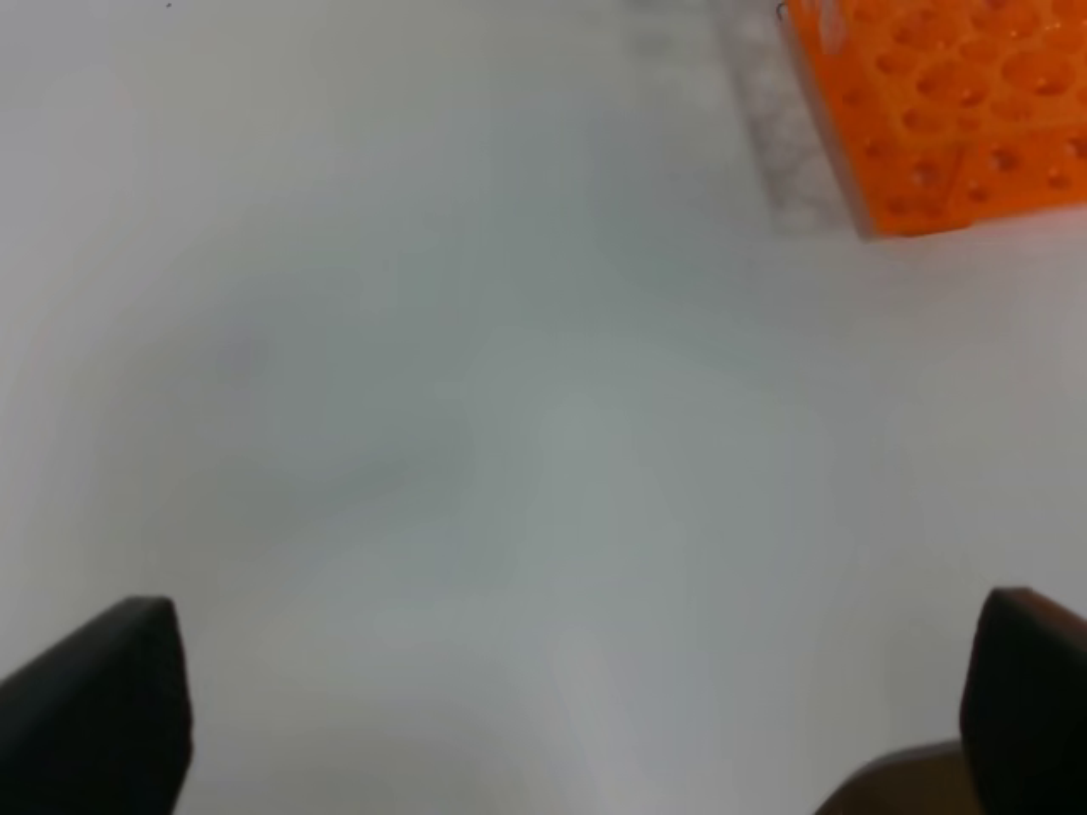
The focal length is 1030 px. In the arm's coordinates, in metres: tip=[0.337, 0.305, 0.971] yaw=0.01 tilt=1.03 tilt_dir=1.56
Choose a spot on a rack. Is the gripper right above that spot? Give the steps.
Rack: at (951, 102)
Spot straight below the gripper: below the picture
Error right in the picture ≈ 0.146 m
Error up in the picture ≈ 0.262 m
Picture right, in the arm's axes = (cos(yaw), sin(yaw)) = (cos(0.01), sin(0.01)) = (1.000, 0.010)
Picture up, in the arm's axes = (-sin(yaw), cos(yaw)) = (-0.010, 1.000)
Move = error right × picture right + error up × picture up = 0.146 × (1.000, 0.010) + 0.262 × (-0.010, 1.000) = (0.143, 0.263) m
New position = tip + move = (0.337, 0.305) + (0.143, 0.263) = (0.480, 0.568) m
Distance to move = √(0.143² + 0.263²) = 0.299 m
Lined up (within 0.02 m)? 0.299 ≥ 0.02, so no
